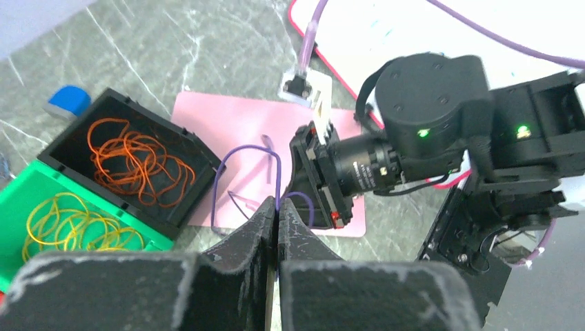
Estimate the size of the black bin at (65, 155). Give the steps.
Physical span ~ 18.2 cm
Edge pixels: (74, 121), (201, 198)
Span in the image = sqrt((201 - 74)**2 + (198 - 121)**2) = 149 px
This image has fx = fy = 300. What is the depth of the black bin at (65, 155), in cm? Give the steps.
Distance from the camera = focal length * physical span / span in the image = 300 * 18.2 / 149 = 36.6 cm
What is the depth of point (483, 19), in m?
0.382
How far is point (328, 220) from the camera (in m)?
0.301
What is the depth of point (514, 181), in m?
0.226
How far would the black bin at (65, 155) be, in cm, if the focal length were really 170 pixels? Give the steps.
Distance from the camera = focal length * physical span / span in the image = 170 * 18.2 / 149 = 20.8 cm
